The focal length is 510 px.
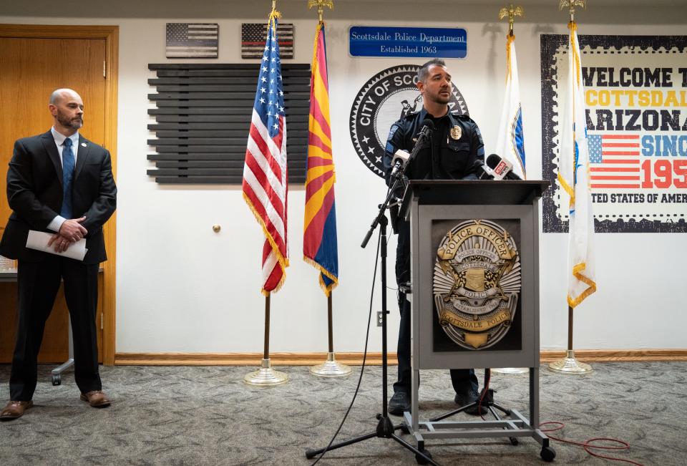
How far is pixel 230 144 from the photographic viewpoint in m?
3.88

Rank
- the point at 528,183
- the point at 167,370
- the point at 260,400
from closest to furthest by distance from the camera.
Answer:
1. the point at 528,183
2. the point at 260,400
3. the point at 167,370

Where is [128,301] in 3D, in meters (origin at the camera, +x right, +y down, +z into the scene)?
(-1.62, 0.52, 3.85)

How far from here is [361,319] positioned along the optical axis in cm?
388

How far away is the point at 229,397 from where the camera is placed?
2947 mm

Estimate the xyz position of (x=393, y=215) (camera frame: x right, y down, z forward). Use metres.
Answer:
(0.26, -0.09, 2.59)

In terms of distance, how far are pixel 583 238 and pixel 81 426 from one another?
3267 millimetres

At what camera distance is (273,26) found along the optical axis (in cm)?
349

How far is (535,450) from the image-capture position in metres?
2.08

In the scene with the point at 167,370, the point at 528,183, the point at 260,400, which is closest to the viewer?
the point at 528,183

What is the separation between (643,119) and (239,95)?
3129 millimetres

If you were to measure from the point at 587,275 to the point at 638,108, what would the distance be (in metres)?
1.44

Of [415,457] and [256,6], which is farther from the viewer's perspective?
[256,6]

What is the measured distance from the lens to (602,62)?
3973 millimetres

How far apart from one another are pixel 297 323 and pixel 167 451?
1829 mm

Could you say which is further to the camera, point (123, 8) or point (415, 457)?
point (123, 8)

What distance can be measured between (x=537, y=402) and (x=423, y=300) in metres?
0.62

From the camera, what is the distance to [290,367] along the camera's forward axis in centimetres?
374

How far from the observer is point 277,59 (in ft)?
11.5

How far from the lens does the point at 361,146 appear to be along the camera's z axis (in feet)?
12.8

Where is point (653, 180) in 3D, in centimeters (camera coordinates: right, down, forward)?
(240, -40, 395)

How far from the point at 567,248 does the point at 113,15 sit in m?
3.87

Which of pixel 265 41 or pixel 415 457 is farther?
pixel 265 41
